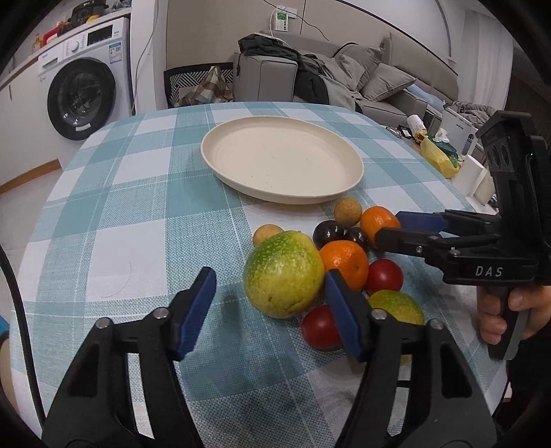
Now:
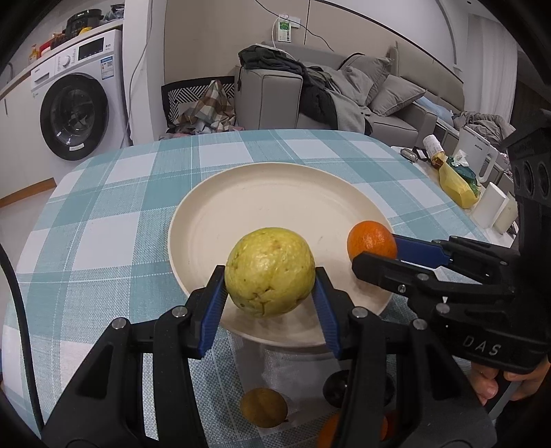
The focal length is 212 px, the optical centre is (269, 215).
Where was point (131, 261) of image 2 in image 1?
[168, 173]
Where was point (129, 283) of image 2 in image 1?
[167, 184]
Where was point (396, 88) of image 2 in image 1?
[387, 75]
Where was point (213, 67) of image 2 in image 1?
[213, 54]
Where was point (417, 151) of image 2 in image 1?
[402, 129]
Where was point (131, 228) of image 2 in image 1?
[165, 156]
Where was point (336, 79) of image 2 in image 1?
[329, 65]
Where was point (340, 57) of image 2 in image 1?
[334, 46]
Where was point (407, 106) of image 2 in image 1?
[398, 93]
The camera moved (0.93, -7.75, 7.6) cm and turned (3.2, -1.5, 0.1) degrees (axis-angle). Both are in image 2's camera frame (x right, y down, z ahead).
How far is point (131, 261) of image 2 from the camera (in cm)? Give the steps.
Match in image 1: (168, 173)
Lens distortion: too large to triangulate
Estimated depth ≈ 15.5 cm
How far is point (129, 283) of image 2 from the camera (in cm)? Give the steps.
Match in image 1: (167, 184)
Lens distortion: too large to triangulate
Estimated depth ≈ 14.0 cm
